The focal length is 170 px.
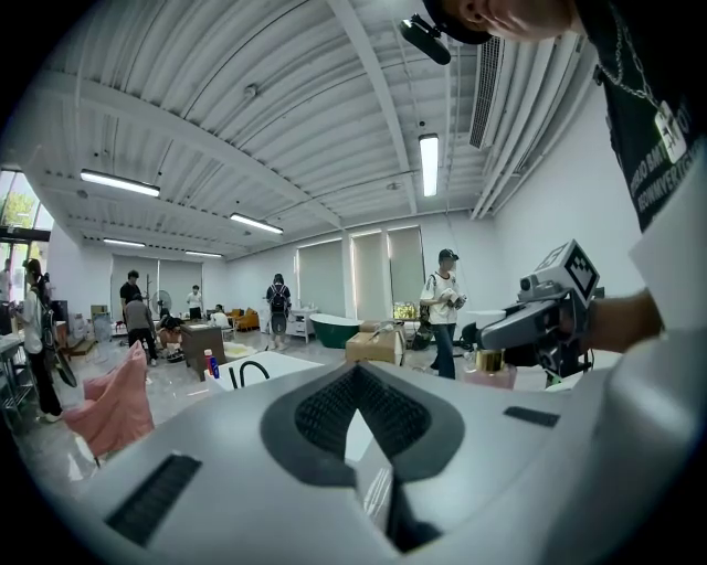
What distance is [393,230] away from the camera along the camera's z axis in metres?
3.662

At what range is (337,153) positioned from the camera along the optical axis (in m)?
1.752

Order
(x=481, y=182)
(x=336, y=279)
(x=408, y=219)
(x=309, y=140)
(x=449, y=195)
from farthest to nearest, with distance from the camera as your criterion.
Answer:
(x=336, y=279) > (x=408, y=219) > (x=449, y=195) > (x=481, y=182) > (x=309, y=140)

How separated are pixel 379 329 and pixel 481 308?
2.217 meters

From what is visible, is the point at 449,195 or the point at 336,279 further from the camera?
the point at 336,279

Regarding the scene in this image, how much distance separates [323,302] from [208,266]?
4328 millimetres

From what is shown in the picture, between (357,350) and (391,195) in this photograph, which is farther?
(391,195)

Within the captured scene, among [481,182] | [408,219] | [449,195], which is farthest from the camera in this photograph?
[408,219]

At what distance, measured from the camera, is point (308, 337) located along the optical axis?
4112mm

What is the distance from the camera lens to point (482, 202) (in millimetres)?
2120

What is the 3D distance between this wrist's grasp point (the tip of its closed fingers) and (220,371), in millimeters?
1691

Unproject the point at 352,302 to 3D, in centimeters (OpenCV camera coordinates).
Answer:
(0.0, 48.9, 394.3)

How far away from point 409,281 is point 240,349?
3692 mm

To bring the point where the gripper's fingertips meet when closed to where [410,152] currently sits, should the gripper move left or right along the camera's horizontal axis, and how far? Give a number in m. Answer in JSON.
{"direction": "right", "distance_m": 0.711}

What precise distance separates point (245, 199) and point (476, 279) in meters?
4.558

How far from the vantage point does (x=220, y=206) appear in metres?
2.487

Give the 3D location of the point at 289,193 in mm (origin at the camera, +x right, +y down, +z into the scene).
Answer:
(-955, -1355, 2261)

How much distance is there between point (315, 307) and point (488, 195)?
447.5 cm

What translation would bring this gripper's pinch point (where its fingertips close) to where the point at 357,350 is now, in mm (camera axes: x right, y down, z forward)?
(54, 909, 2139)

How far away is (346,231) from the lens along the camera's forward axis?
4.015 m

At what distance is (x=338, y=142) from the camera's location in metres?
1.572

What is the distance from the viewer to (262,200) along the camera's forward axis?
2.584m

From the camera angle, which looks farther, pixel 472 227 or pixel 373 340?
pixel 472 227

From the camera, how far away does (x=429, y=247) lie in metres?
3.286

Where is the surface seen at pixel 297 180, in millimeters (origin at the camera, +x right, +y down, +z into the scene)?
(-833, -1547, 2211)

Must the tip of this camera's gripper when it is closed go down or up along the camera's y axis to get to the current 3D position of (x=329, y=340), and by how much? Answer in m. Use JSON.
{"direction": "down", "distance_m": 1.151}

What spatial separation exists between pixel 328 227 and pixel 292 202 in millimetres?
1232
